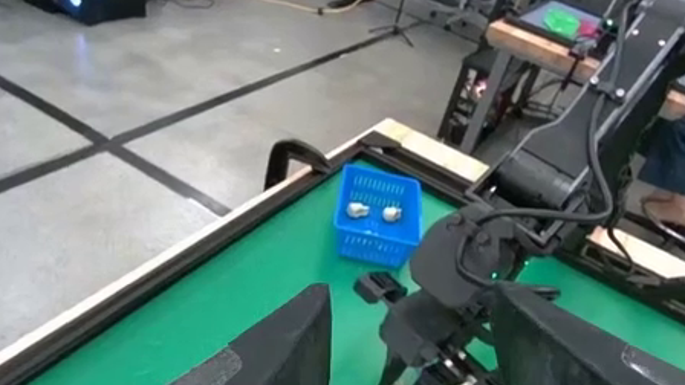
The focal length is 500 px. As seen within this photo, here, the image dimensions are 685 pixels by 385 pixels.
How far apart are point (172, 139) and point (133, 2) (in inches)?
60.27

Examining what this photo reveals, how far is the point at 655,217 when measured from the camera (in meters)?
2.129

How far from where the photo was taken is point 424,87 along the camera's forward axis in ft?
11.632

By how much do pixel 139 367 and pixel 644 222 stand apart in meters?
2.369

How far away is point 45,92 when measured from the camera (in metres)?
2.397

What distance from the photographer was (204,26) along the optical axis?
11.721 feet

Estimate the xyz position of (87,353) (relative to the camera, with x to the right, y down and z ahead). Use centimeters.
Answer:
(-23.9, 15.2, 46.5)

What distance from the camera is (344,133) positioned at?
2.721 meters

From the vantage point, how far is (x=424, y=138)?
3.239ft

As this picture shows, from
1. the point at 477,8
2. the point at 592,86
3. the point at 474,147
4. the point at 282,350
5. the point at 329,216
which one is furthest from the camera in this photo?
the point at 477,8

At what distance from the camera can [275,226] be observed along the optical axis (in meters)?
0.675

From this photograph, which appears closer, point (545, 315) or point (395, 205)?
point (545, 315)

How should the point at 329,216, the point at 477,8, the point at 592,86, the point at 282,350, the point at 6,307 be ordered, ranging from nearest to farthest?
the point at 282,350
the point at 592,86
the point at 329,216
the point at 6,307
the point at 477,8

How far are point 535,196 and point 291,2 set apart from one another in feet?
14.883

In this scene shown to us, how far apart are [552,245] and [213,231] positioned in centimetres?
40.6

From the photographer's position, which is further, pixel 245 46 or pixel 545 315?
pixel 245 46

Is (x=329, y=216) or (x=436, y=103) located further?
(x=436, y=103)

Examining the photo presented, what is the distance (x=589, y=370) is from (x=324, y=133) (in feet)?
8.620

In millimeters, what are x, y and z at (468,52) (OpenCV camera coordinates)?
(1147, -1263, 4502)

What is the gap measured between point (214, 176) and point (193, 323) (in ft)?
5.505

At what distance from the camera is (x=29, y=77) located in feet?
8.145

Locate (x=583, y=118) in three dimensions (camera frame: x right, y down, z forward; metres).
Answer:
(0.198, -0.061, 0.399)

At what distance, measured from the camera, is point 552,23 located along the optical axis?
2.031m
